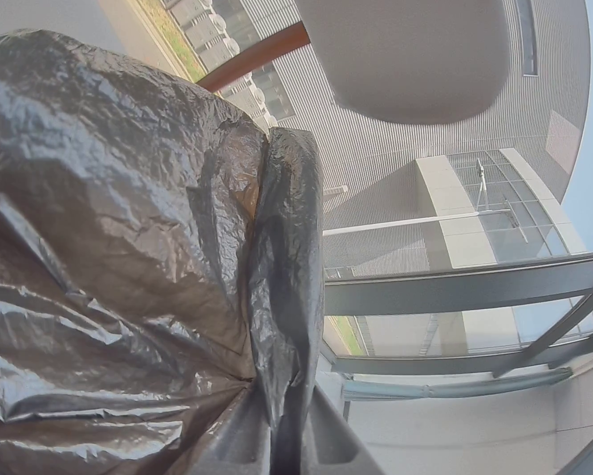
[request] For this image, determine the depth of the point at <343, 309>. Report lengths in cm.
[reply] 106 centimeters
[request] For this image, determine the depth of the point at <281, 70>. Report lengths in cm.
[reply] 52 centimeters
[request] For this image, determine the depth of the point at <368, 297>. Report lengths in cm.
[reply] 104 centimeters
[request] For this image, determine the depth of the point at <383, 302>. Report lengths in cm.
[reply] 101 centimeters
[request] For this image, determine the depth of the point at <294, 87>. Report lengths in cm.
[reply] 55 centimeters
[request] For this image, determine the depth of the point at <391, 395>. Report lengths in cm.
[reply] 237 centimeters
